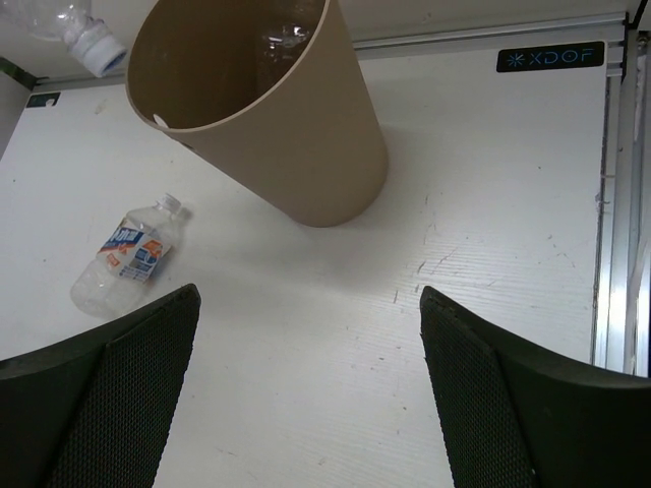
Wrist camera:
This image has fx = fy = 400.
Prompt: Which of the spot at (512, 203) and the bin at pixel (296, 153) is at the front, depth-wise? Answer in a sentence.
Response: Of the spot at (512, 203) and the bin at pixel (296, 153), the one in front from the camera's view is the bin at pixel (296, 153).

